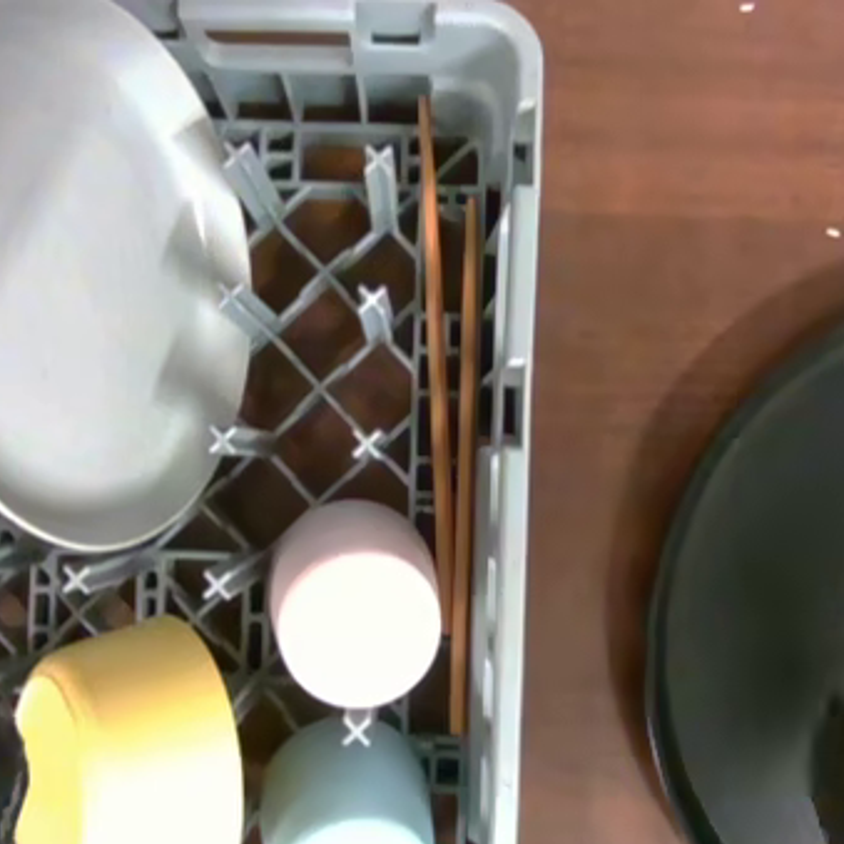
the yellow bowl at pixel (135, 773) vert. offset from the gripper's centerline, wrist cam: 14 cm down.
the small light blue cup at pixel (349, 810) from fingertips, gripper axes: 3 cm left, then 17 cm down, then 13 cm forward.
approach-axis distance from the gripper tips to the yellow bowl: 12 cm.
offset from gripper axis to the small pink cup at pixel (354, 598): 2 cm left, then 10 cm down.
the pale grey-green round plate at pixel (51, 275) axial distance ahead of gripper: 20 cm.
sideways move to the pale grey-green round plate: 13 cm left.
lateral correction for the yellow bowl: 10 cm left.
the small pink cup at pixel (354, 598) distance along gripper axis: 16 cm.
